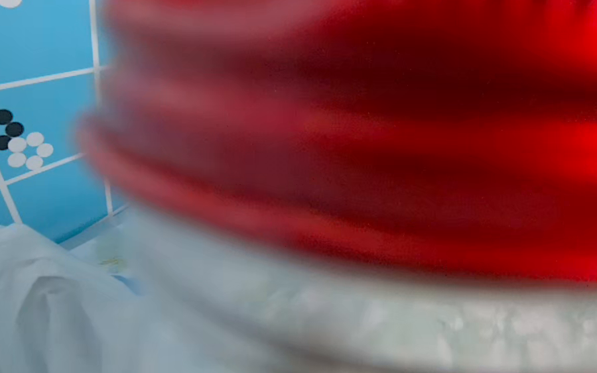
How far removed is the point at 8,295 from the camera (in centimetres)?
18.5

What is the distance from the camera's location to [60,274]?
18.8cm

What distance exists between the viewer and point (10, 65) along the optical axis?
52.4cm

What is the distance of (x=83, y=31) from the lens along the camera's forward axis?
55.9 centimetres

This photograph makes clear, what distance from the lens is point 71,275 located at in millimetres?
190

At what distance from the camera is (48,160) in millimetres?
585
